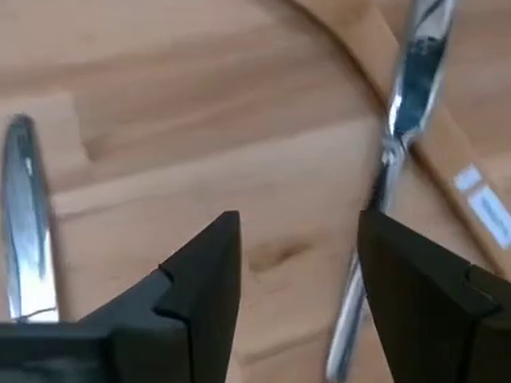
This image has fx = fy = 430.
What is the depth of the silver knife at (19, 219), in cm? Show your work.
Physical span: about 2.1 cm
Opposite edges: (2, 221), (49, 217)
Span in the image = sqrt((49 - 2)^2 + (221 - 217)^2) = 47 px
Distance = focal length * physical span / span in the image = 430 * 2.1 / 47 = 19.2 cm
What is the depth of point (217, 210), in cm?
20.2
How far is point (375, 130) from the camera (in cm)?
20.9
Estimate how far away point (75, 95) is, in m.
0.196
